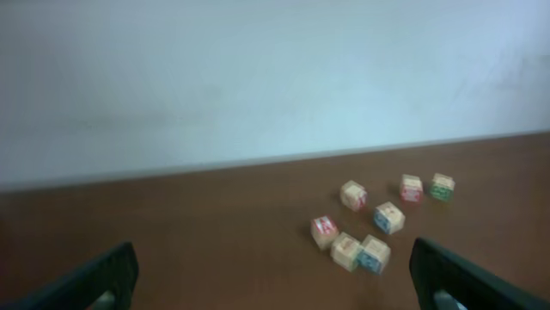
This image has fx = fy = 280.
d(the surface at 27,193, the surface at 183,260): 0.416 meters
the surface at 183,260 depth: 0.427 meters
depth reading for the surface at 122,80: 0.519 meters
